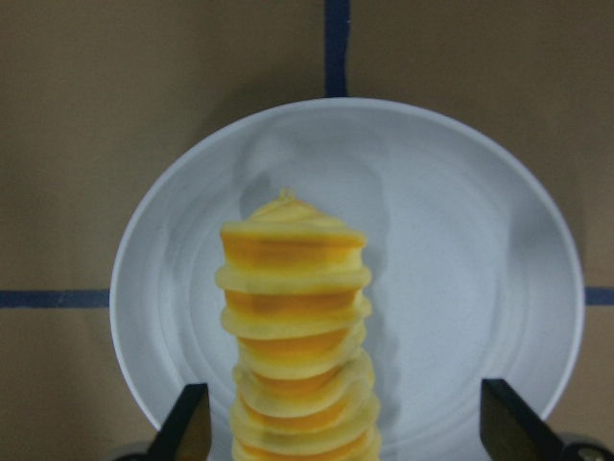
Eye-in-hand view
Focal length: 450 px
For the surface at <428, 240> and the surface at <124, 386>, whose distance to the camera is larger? The surface at <124, 386>
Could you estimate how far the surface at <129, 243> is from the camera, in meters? 0.179 m
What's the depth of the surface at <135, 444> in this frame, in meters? 0.253 m
